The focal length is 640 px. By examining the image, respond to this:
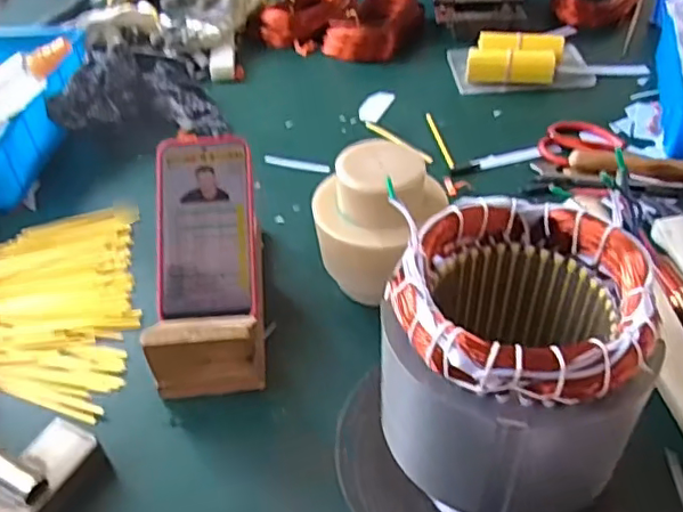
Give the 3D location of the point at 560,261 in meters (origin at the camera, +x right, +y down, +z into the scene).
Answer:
(0.136, 0.004, 0.396)

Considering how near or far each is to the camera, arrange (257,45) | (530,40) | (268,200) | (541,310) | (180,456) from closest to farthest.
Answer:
(541,310) → (180,456) → (268,200) → (530,40) → (257,45)

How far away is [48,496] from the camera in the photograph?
42.6 cm

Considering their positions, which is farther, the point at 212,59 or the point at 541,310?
the point at 212,59

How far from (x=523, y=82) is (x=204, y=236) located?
0.492 m

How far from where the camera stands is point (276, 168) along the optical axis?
2.389 ft

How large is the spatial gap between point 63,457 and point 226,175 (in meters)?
0.256

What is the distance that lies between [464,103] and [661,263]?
34.1cm

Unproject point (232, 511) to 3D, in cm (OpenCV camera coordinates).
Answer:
(-7.6, 17.8, 44.7)

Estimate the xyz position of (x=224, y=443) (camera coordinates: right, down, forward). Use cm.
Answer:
(-8.7, 13.9, 47.6)

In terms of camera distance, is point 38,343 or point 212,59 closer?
point 38,343

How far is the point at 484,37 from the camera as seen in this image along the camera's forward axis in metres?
0.853

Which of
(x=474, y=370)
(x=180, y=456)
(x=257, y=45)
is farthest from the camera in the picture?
(x=257, y=45)

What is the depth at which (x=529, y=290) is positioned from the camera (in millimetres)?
422

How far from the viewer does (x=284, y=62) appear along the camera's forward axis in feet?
3.062

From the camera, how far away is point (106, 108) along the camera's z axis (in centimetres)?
75.5

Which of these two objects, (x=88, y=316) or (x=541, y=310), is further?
(x=88, y=316)

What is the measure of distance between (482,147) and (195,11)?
0.479 meters

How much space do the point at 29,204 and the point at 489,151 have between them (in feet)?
1.673

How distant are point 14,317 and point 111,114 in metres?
0.294

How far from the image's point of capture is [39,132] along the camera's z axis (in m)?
0.723

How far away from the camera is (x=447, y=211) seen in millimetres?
385

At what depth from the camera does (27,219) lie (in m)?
0.698
